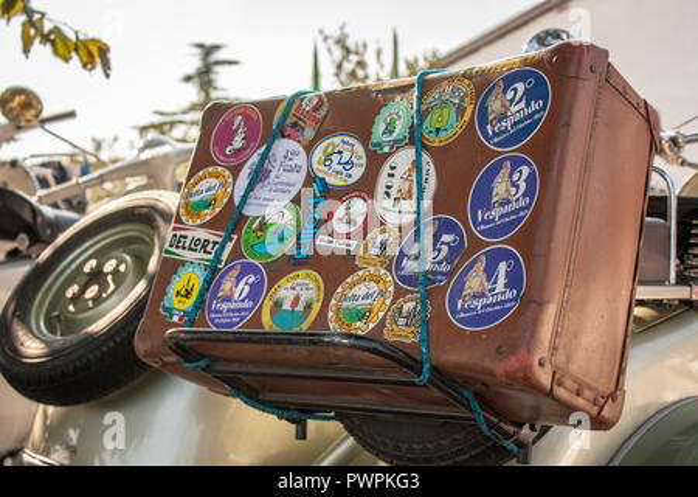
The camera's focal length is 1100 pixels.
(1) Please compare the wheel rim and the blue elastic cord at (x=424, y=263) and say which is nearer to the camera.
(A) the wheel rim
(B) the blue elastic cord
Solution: (B) the blue elastic cord
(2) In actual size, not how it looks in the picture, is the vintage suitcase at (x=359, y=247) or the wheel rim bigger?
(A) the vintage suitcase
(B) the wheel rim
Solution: (A) the vintage suitcase
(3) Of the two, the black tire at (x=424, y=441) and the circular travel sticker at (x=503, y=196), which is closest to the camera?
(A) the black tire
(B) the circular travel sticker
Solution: (B) the circular travel sticker
